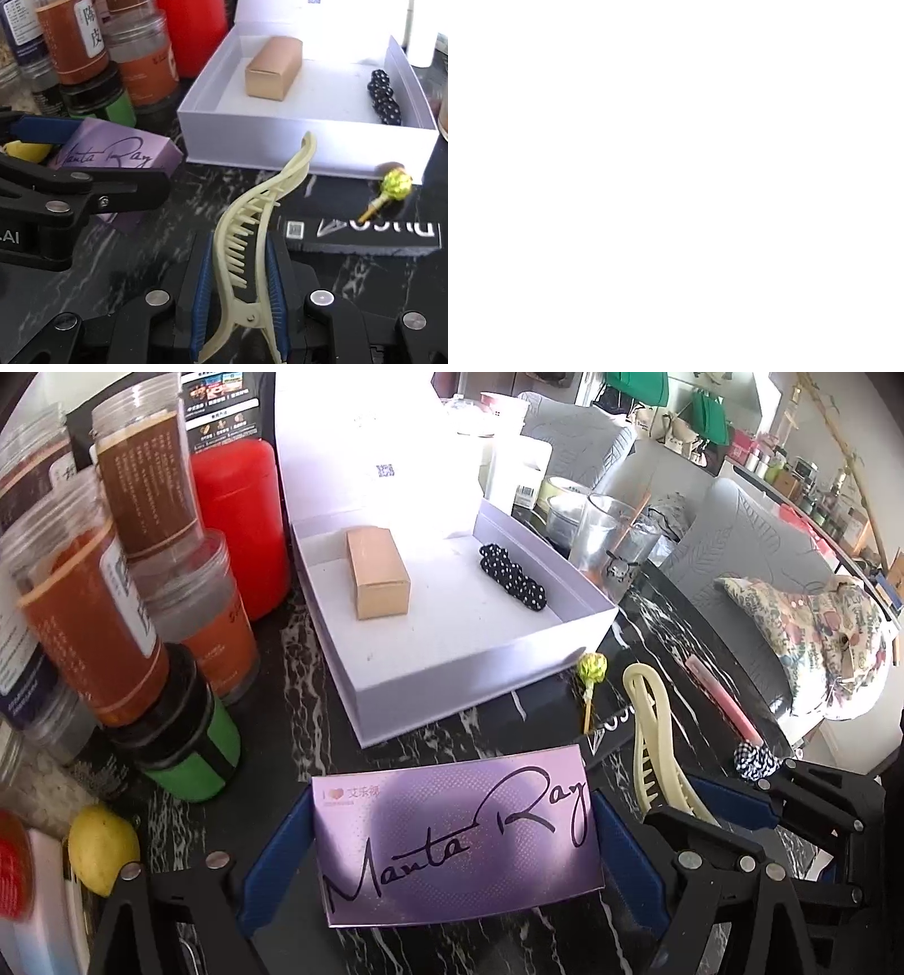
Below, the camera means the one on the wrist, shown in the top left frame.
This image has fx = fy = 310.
**Question:** does point (414, 163) sit closer to the lens than point (60, 358) does
Answer in JSON.
**Answer:** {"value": false}

**Question:** Given point (403, 43) and point (353, 308), return the one farther from the camera. Answer in JSON.
**Answer:** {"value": "point (403, 43)"}

**Question:** Along the viewing direction, how far away is point (412, 49)? I need it in millimeters. Answer in JSON.
**Answer:** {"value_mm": 367}

**Question:** Can you tell how far point (422, 273) is from the camera? I need it in millimeters. Answer in JSON.
**Answer:** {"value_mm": 185}

**Question:** I want to know how far point (321, 241) is from the camera. I need it in millimeters. Answer in JSON.
**Answer:** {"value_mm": 193}

**Question:** how far is point (403, 43) from point (353, 308) in real life
I need it in millimeters. Answer in JSON.
**Answer:** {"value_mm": 494}

